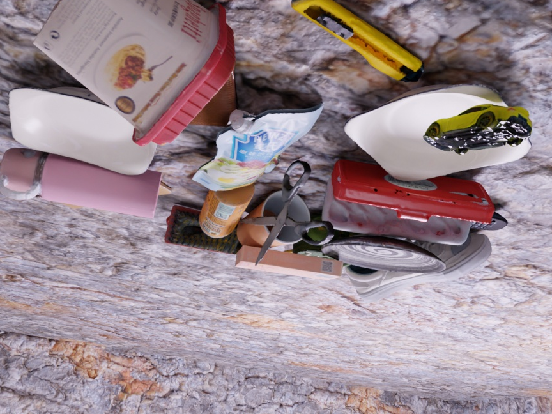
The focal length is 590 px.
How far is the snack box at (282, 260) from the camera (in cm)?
91.4
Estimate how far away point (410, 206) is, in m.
0.704
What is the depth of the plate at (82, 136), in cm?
68.0
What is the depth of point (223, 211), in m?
0.811
